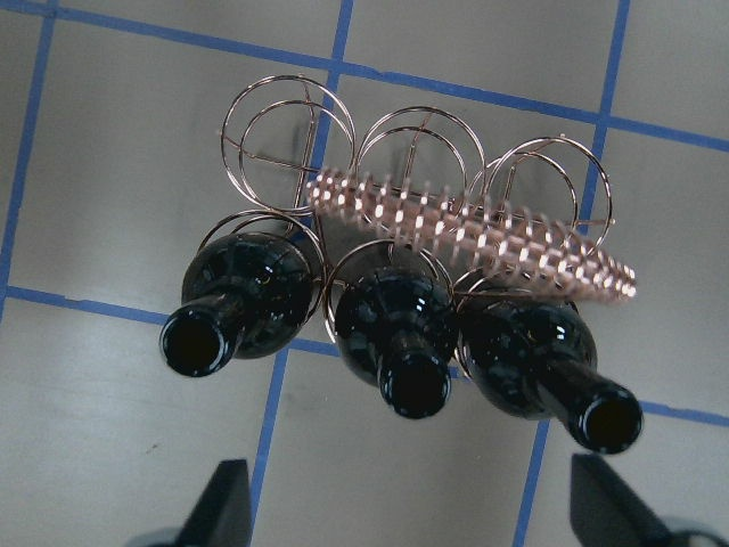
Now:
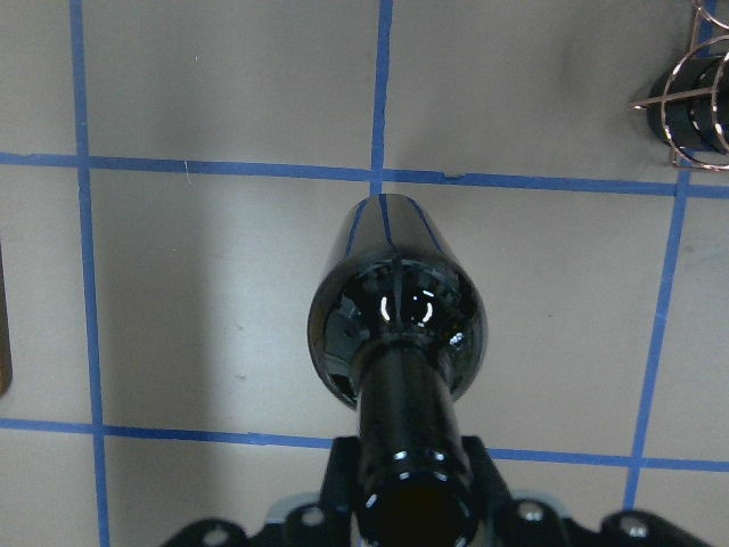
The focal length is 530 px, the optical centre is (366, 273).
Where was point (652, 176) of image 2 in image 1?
hidden
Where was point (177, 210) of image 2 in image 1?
out of view
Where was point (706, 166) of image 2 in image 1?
hidden
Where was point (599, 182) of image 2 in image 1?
hidden
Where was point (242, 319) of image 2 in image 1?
out of view
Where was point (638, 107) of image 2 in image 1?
hidden
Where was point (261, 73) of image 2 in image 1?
out of view
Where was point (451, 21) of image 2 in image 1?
[82, 163]
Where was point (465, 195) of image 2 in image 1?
[82, 320]
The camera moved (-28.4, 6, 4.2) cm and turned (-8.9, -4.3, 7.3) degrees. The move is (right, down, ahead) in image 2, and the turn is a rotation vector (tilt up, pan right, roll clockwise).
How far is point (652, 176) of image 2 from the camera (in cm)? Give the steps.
Same point in image 1: hidden, so can't triangulate
Depth: about 41.8 cm
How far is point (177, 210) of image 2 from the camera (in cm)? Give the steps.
Same point in image 1: out of view, so can't triangulate
Depth: about 43.8 cm
